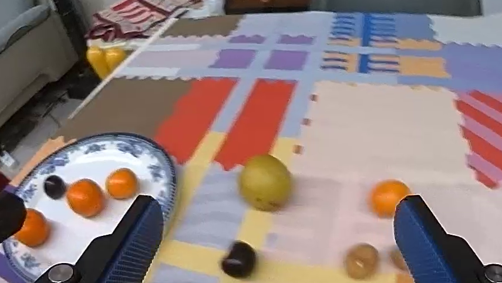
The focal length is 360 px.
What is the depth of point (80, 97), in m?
1.937
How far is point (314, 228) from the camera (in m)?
0.301
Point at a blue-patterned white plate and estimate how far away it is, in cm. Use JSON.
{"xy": [95, 157], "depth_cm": 39.4}
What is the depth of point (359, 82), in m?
0.485
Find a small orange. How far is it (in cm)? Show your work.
Location: (388, 192)
Endpoints: (374, 212), (399, 180)
Apparent size = √((399 − 374)² + (212 − 180)²) = 41 px
True size ≈ 3.5 cm
Depth = focal length × true size / apparent size = 360 × 3.5 / 41 = 30.7 cm
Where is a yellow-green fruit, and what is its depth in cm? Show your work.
Location: (265, 183)
Endpoints: (253, 207), (277, 158)
Apparent size = √((277 − 253)² + (207 − 158)²) = 55 px
True size ≈ 4.7 cm
Depth = focal length × true size / apparent size = 360 × 4.7 / 55 = 30.8 cm
